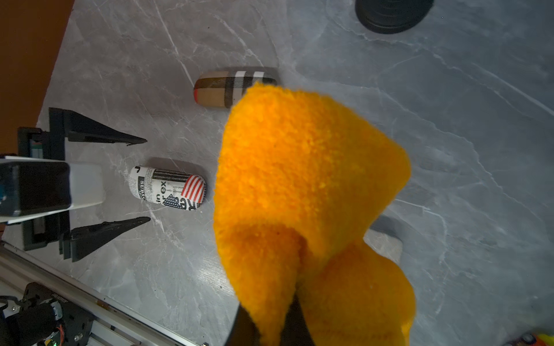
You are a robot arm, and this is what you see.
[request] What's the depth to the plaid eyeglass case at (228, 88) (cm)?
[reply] I'd estimate 33.6 cm.
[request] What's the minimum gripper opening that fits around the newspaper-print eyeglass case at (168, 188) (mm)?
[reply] The newspaper-print eyeglass case at (168, 188): about 60 mm.
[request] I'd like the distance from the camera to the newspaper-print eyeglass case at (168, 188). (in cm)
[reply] I'd estimate 34.3 cm.
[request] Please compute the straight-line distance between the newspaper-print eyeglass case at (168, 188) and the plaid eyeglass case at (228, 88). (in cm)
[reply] About 19.6 cm apart.
